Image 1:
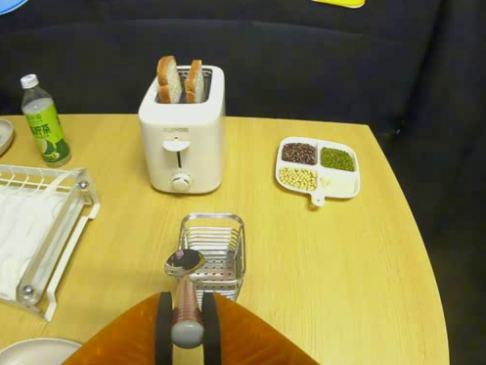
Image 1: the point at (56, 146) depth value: 50.4 cm
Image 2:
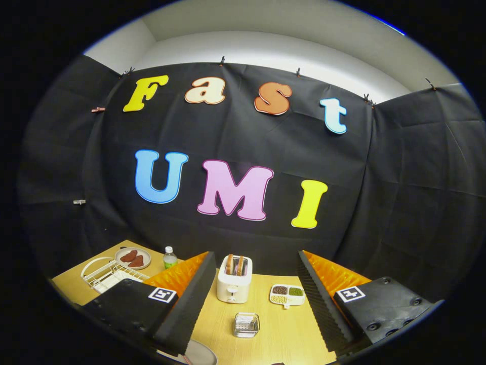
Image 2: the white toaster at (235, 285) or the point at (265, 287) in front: The white toaster at (235, 285)
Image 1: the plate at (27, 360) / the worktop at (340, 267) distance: 42.6 cm
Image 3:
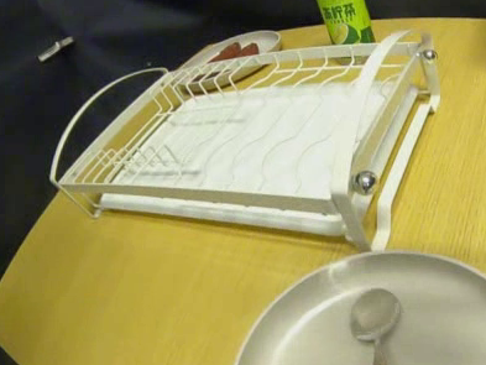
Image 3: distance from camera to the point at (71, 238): 53.2 cm
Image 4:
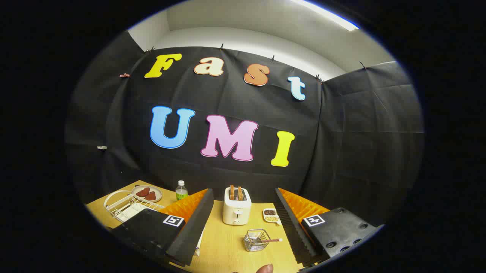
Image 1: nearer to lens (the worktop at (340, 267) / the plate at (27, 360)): The plate
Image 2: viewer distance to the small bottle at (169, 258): 52.6 cm
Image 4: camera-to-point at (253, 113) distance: 80.6 cm
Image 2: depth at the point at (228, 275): 48.1 cm
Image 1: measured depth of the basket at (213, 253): 40.4 cm
